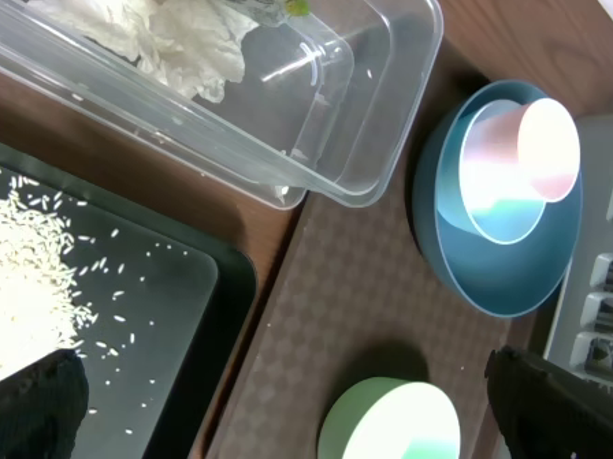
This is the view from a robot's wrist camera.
Operator question: how far should I jog the arm left/right and up/down to center on the mint-green bowl located at [392, 418]?
A: 92 mm left / 247 mm down
B: 92 mm left / 247 mm up
C: 92 mm right / 247 mm up
D: 92 mm right / 247 mm down
=> D: 92 mm right / 247 mm down
How far apart sideways are the gripper tips and the small pale-blue bowl located at [504, 276], and in what direction?
A: 206 mm right
B: 206 mm left
=> A: 206 mm right
Lining up with the white tissue — what's the left/right and up/down move for the gripper?
A: 71 mm right / 63 mm up
B: 71 mm left / 63 mm up
C: 71 mm left / 63 mm down
D: 71 mm right / 63 mm down
=> B: 71 mm left / 63 mm up
The gripper tips — how far from the pink cup?
A: 490 mm
B: 165 mm
C: 844 mm
D: 284 mm
=> D: 284 mm
What is the projected distance from the fingertips to the mint-green bowl located at [392, 418] along the approach direction?
A: 188 mm
B: 127 mm
=> A: 188 mm
Going 400 mm along the direction the fingers point: short of the small pale-blue bowl located at [504, 276] still?
A: Yes
B: No
=> B: No
What's the camera depth reading for the white tissue?
A: 153 mm
B: 237 mm
=> B: 237 mm
